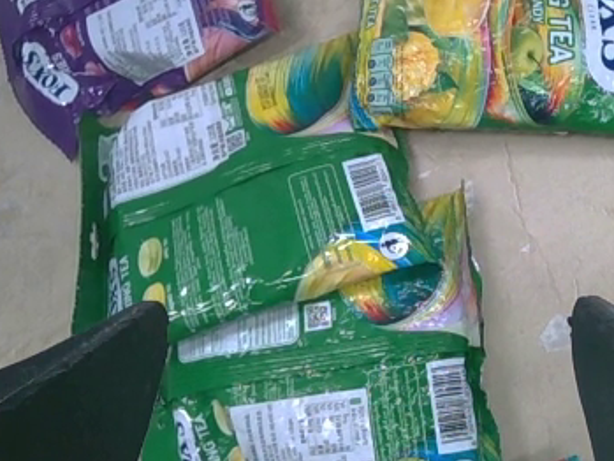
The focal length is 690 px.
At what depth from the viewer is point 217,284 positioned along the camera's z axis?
299 mm

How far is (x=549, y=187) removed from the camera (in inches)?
12.13

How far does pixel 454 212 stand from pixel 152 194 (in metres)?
0.140

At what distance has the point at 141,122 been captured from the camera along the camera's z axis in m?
0.345

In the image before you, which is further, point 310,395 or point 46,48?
point 46,48

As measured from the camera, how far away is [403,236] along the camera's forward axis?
286 mm

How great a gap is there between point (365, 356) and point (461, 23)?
0.503 ft

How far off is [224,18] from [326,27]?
0.055m

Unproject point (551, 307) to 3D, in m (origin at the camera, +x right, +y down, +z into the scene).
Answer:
(0.110, 0.035, 0.298)

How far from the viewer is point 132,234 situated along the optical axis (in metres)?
0.323

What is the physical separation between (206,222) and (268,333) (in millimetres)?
56

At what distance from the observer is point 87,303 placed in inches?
12.65

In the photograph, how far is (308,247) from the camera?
0.292 metres

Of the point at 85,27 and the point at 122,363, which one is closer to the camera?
the point at 122,363

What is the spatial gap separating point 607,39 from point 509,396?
166mm

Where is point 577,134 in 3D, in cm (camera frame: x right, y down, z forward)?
(12.8, -4.5, 30.8)

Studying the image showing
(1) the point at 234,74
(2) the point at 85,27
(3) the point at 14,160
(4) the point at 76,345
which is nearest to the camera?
(4) the point at 76,345

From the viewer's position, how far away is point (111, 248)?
0.329 m

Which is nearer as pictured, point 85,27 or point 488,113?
point 488,113

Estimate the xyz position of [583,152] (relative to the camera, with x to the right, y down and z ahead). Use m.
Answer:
(0.130, -0.037, 0.306)

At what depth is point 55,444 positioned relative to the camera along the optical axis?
0.353 ft

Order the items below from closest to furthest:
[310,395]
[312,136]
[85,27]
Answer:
[310,395] < [312,136] < [85,27]

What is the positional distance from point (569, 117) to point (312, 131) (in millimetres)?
116
